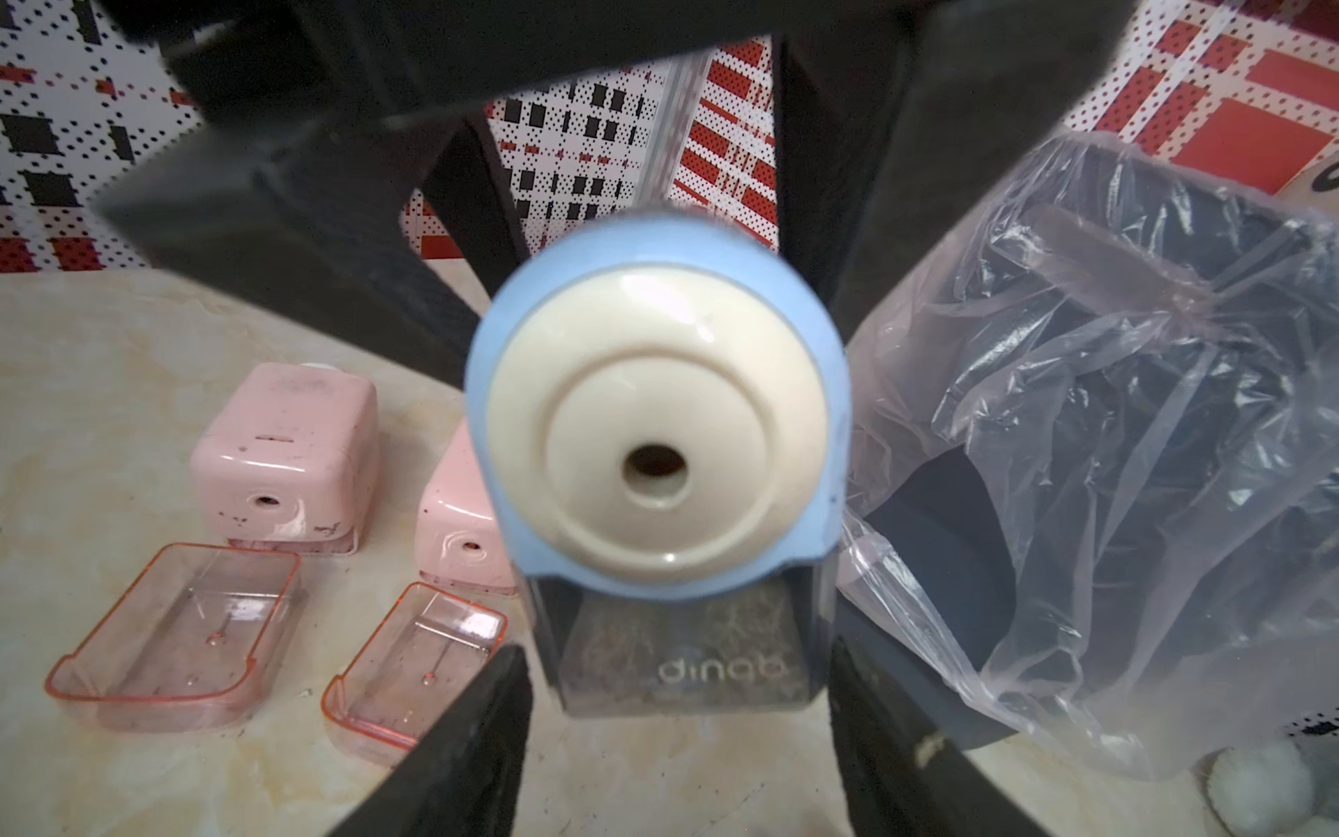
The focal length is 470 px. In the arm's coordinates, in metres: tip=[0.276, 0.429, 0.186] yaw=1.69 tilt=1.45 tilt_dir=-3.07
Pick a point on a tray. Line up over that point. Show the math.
Tray: pixel (686, 667)
Going straight down, the gripper lands at: (677, 678)
Gap right in the image ~ -0.003 m
Gap up in the image ~ -0.005 m, ignoring height (the point only appears above the landing spot because of the viewpoint)
Image right, in the arm's axes = (cos(yaw), sin(yaw)) = (cos(1.69), sin(1.69)) = (-0.119, 0.993)
Image up, in the arm's axes = (-sin(yaw), cos(yaw)) = (-0.993, -0.119)
Move = gap right * image right + gap up * image up = -0.003 * (-0.119, 0.993) + (-0.005) * (-0.993, -0.119) = (0.005, -0.002) m
New position = tip + move = (0.276, 0.429) + (0.005, -0.002) = (0.281, 0.427) m
Distance to move = sqrt(0.005**2 + (-0.002)**2) = 0.005 m
Lined up before the move (within 0.02 m)? 0.005 < 0.02, so yes
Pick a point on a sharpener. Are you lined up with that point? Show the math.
Sharpener: pixel (655, 450)
Going straight down, the gripper lands at: (677, 678)
Gap right in the image ~ -0.021 m
Gap up in the image ~ 0.000 m
Image right, in the arm's axes = (cos(yaw), sin(yaw)) = (cos(1.69), sin(1.69)) = (-0.119, 0.993)
Image up, in the arm's axes = (-sin(yaw), cos(yaw)) = (-0.993, -0.119)
Move = gap right * image right + gap up * image up = -0.021 * (-0.119, 0.993) + 0.000 * (-0.993, -0.119) = (0.002, -0.021) m
New position = tip + move = (0.276, 0.429) + (0.002, -0.021) = (0.278, 0.408) m
Distance to move = sqrt(0.002**2 + (-0.021)**2) = 0.021 m
Lined up (within 0.02 m)? 0.021 >= 0.02, so no
